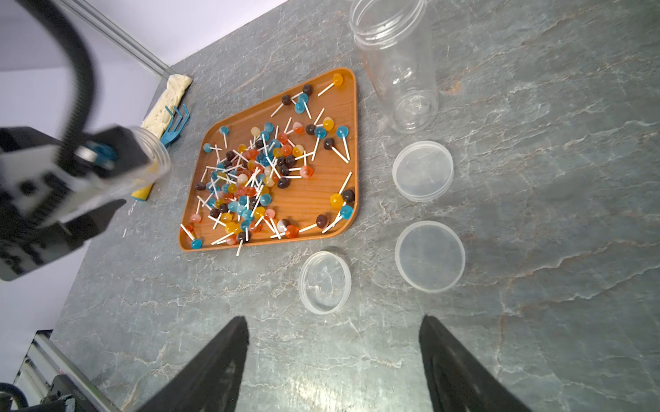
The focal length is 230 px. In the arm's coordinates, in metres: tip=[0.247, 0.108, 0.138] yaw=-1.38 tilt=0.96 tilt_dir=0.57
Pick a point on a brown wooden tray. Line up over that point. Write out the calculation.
Brown wooden tray: pixel (303, 203)
Where the gripper would land: (401, 319)
Gap right in the image ≈ -0.105 m
Gap up in the image ≈ 0.117 m
Image right, in the arm's axes = (cos(yaw), sin(yaw)) = (cos(-1.38), sin(-1.38)) = (0.190, -0.982)
Image up, in the arm's axes = (-sin(yaw), cos(yaw)) = (0.982, 0.190)
Move = gap right × image right + gap up × image up = -0.105 × (0.190, -0.982) + 0.117 × (0.982, 0.190) = (0.095, 0.125) m
Goal = tip + move = (0.247, 0.108) + (0.095, 0.125) = (0.342, 0.233) m
Distance to move = √(0.095² + 0.125²) = 0.157 m
Lined up to begin with (within 0.02 m)? 0.157 ≥ 0.02, so no
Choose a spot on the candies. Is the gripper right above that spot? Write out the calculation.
Candies: pixel (250, 179)
Where the gripper would land: (401, 319)
Gap right in the image ≈ -0.192 m
Gap up in the image ≈ 0.163 m
Image right, in the arm's axes = (cos(yaw), sin(yaw)) = (cos(-1.38), sin(-1.38)) = (0.190, -0.982)
Image up, in the arm's axes = (-sin(yaw), cos(yaw)) = (0.982, 0.190)
Move = gap right × image right + gap up × image up = -0.192 × (0.190, -0.982) + 0.163 × (0.982, 0.190) = (0.124, 0.220) m
Goal = tip + move = (0.247, 0.108) + (0.124, 0.220) = (0.371, 0.328) m
Distance to move = √(0.124² + 0.220²) = 0.253 m
Lined up (within 0.02 m)? 0.253 ≥ 0.02, so no
